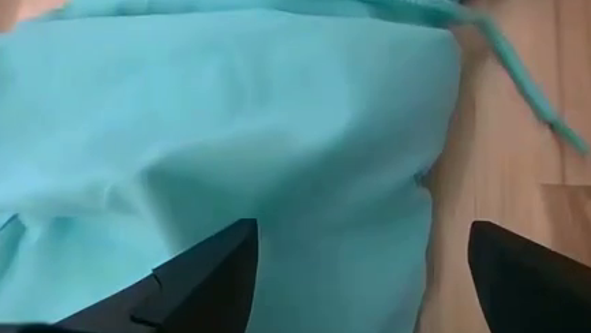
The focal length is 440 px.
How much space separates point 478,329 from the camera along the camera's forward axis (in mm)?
155

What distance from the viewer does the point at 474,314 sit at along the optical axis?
157 millimetres

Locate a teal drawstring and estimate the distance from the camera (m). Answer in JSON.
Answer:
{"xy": [513, 77], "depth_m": 0.175}

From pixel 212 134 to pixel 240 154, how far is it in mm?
12

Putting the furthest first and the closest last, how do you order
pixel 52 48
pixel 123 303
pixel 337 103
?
pixel 52 48 → pixel 337 103 → pixel 123 303

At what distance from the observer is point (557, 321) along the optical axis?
0.226 feet

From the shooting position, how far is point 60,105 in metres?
0.145

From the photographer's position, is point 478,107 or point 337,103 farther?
point 478,107

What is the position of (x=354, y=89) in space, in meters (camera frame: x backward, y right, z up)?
(-0.117, 0.016, 0.021)

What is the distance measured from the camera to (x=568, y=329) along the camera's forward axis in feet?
0.218

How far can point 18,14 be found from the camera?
0.272m

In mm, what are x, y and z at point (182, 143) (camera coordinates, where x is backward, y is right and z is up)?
(-116, -29, 6)

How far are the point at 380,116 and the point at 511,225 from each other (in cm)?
8.1

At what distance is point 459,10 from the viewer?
13.3 centimetres

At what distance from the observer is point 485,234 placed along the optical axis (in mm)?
93

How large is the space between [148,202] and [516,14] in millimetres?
167

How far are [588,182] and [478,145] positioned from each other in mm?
42

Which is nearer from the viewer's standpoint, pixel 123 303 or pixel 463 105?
pixel 123 303
